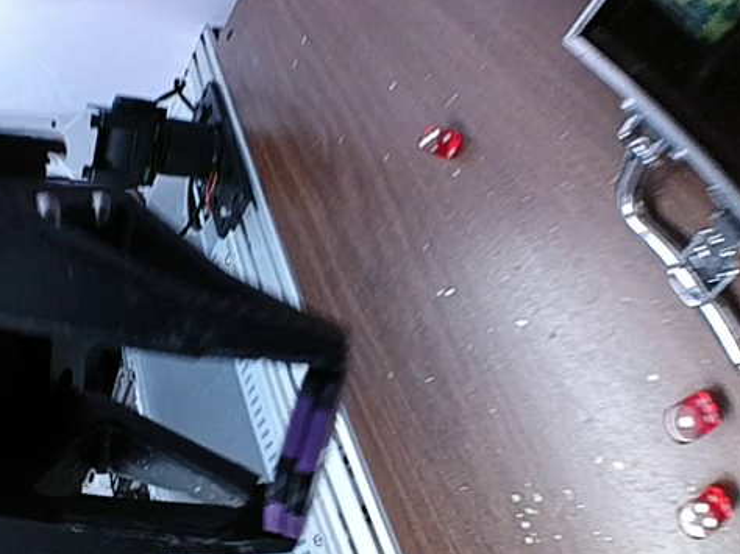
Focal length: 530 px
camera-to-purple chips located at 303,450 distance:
8.5 centimetres
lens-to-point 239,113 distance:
51.7 centimetres
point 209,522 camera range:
9.6 centimetres
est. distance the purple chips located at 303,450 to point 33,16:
66.4 centimetres
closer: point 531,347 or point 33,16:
point 531,347
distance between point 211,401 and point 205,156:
26.0 centimetres
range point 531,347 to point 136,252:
18.8 centimetres
